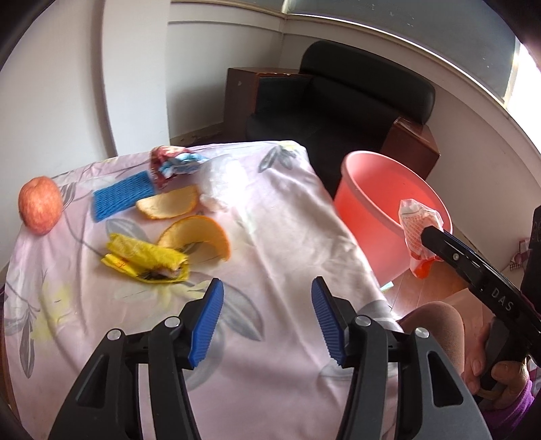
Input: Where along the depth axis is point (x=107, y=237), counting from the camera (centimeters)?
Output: around 19.0cm
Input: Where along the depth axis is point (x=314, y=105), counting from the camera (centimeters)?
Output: around 98.8cm
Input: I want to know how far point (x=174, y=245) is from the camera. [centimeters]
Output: around 19.5cm
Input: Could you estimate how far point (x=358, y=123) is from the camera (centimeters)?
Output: around 90.0cm
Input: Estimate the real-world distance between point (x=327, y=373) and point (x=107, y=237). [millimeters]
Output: around 268mm
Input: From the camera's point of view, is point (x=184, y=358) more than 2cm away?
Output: yes
